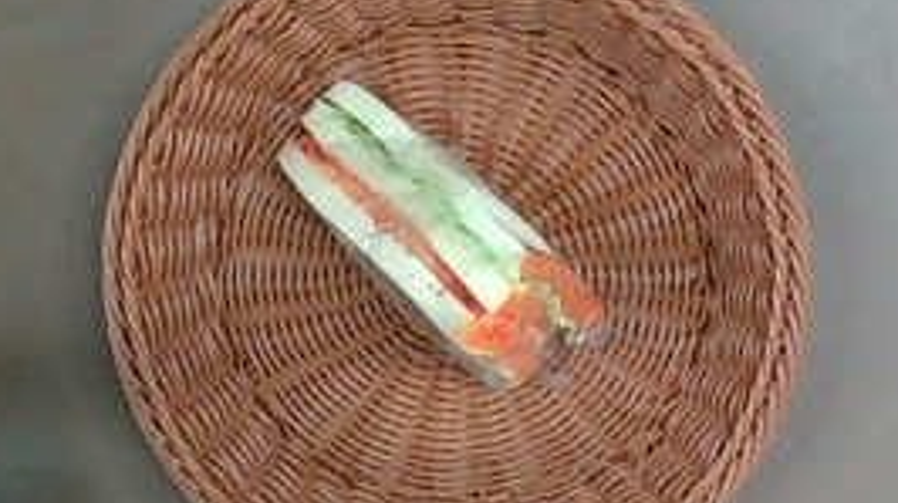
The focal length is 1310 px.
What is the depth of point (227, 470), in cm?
57.4
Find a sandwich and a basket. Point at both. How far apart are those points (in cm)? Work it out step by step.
Sandwich: pixel (440, 234), depth ~ 48.1 cm
Basket: pixel (251, 460), depth ~ 58.4 cm
Gap in the image plane ~ 12.8 cm
Depth gap = 58.4 - 48.1 = 10.3 cm
Straight-line distance = sqrt(gap in the image plane**2 + depth gap**2) = sqrt(12.8**2 + 10.3**2) = 16.4 cm
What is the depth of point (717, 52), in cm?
52.0
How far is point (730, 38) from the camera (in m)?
0.58
